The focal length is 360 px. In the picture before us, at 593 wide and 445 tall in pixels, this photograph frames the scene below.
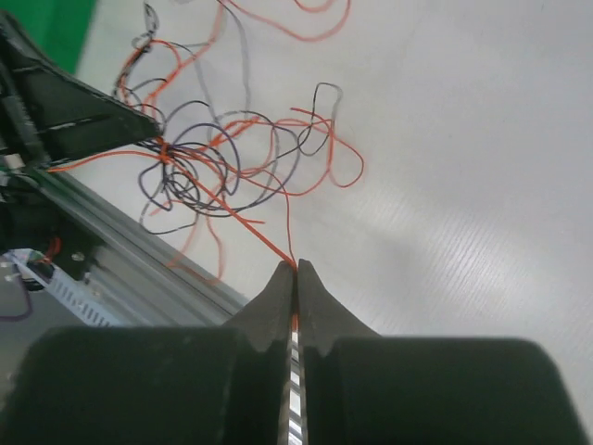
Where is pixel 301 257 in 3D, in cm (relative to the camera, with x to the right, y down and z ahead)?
(-0.4, 3.7, 41.2)

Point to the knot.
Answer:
(164, 149)

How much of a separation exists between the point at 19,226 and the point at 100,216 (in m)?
0.092

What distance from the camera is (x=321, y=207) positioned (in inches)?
16.03

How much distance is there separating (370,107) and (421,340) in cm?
38.9

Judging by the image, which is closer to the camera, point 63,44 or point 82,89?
point 82,89

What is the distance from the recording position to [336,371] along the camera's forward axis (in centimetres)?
3.5

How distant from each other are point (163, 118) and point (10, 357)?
0.435 meters

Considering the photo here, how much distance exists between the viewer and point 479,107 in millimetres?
365

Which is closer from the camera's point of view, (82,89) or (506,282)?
(82,89)

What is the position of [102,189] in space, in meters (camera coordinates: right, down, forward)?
(-0.277, -0.047, 0.496)

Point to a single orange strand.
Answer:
(263,238)

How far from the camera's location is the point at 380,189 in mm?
390

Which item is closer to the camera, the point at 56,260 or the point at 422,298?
the point at 422,298

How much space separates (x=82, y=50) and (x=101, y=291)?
33.7 cm

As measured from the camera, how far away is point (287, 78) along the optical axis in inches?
16.56

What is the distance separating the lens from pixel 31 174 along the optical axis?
1.754ft

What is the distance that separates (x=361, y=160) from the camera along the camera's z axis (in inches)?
15.57

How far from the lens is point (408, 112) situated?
0.383 m
